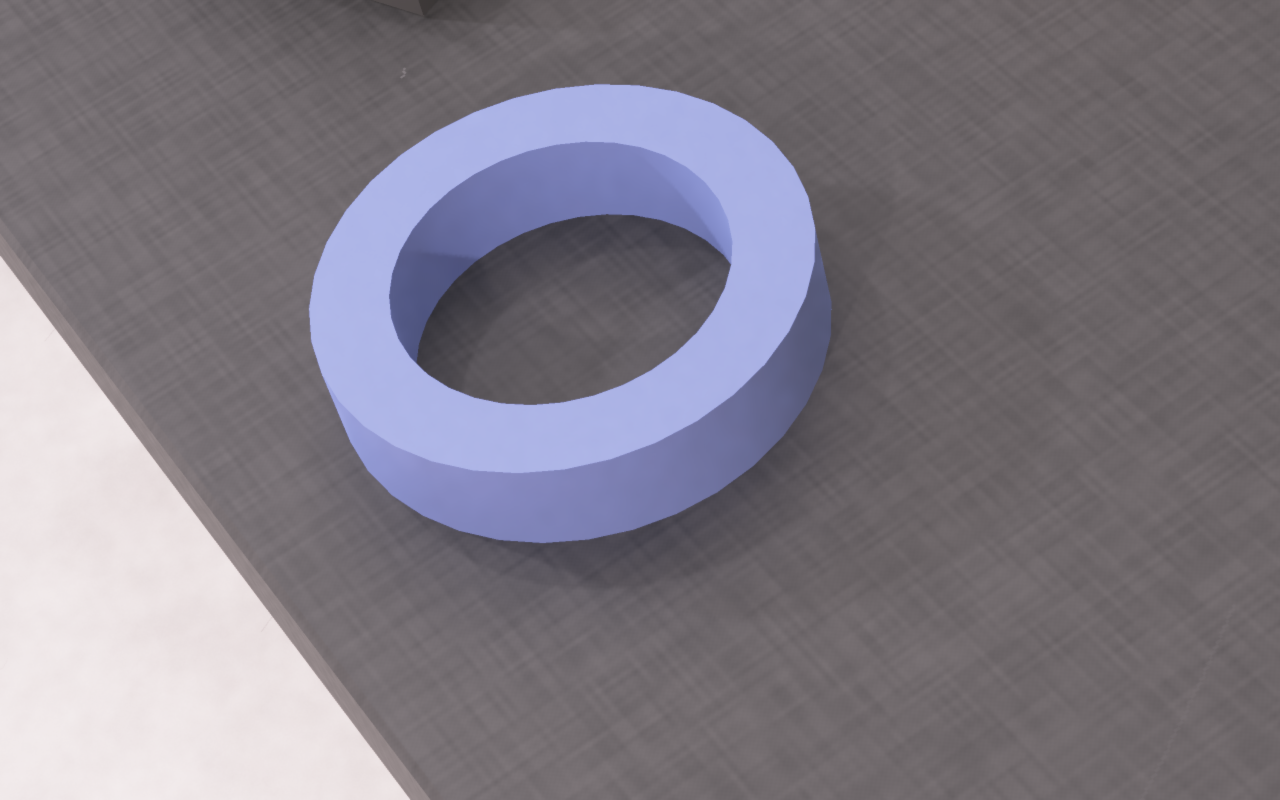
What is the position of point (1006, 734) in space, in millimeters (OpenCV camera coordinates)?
(71, 65, 606)

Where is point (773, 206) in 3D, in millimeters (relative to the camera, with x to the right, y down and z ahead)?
(29, -42, 675)

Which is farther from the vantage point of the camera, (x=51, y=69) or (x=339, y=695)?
(x=51, y=69)

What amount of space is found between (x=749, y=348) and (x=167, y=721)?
3.737 feet

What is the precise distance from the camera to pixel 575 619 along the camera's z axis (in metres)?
0.65

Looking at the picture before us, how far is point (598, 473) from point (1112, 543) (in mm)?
105

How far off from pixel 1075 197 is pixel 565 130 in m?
0.12

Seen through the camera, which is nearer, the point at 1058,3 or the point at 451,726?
the point at 451,726

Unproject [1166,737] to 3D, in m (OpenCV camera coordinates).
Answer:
(0.101, 0.065, 0.599)

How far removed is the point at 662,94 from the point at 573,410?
92 millimetres

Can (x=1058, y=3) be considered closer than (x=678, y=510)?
No

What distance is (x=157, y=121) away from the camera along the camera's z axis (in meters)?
0.77

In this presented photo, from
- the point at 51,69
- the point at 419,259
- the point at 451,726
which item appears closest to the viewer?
the point at 451,726

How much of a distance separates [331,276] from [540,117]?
2.42 inches

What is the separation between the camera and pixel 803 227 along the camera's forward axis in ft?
2.20

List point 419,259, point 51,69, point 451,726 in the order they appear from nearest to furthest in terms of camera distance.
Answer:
1. point 451,726
2. point 419,259
3. point 51,69

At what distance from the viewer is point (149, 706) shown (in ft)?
5.73

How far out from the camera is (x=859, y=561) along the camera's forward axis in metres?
0.64

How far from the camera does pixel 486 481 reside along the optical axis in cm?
64.6

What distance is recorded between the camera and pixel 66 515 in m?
1.85

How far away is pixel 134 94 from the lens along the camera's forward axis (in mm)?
775

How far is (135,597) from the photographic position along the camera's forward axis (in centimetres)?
179.9

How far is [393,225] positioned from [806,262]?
0.10 m
